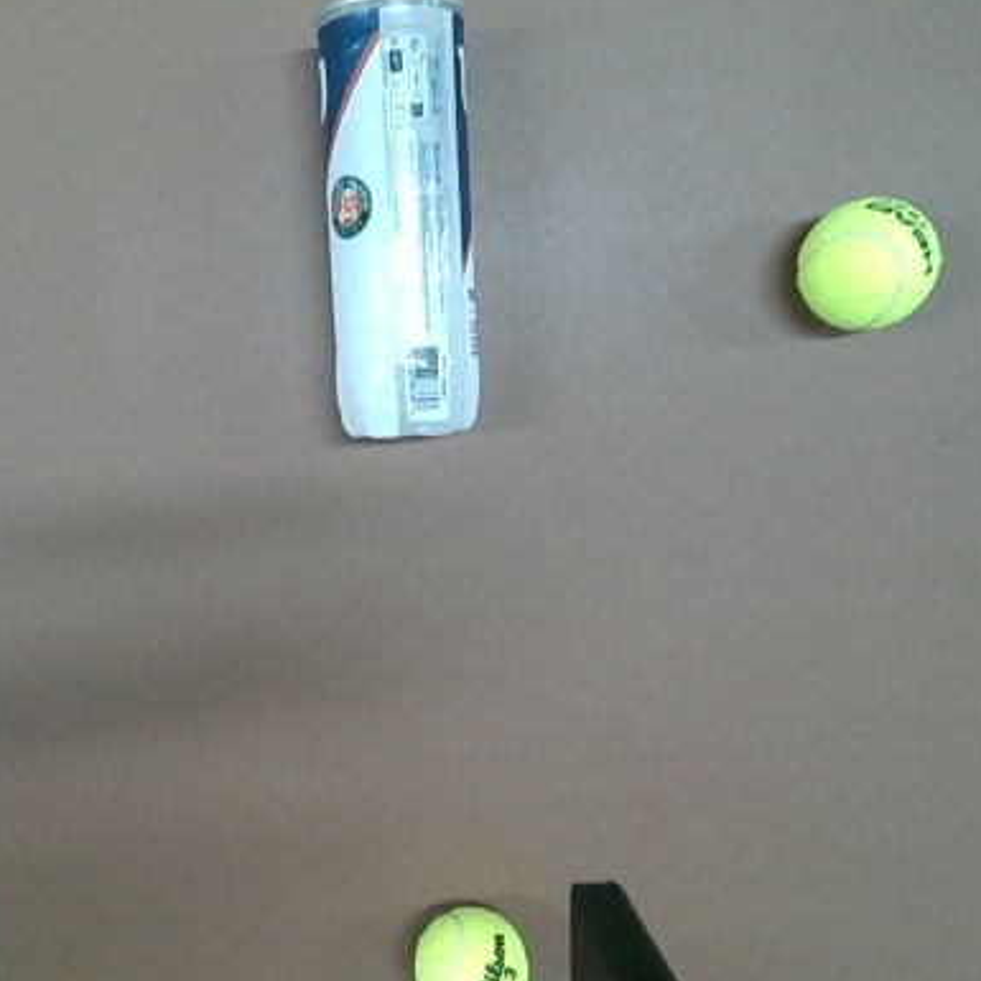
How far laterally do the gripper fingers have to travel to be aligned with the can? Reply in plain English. Roughly 3.8 cm to the right for the can.
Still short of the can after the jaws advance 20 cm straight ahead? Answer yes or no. yes
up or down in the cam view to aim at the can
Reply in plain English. Head up to aim at the can.
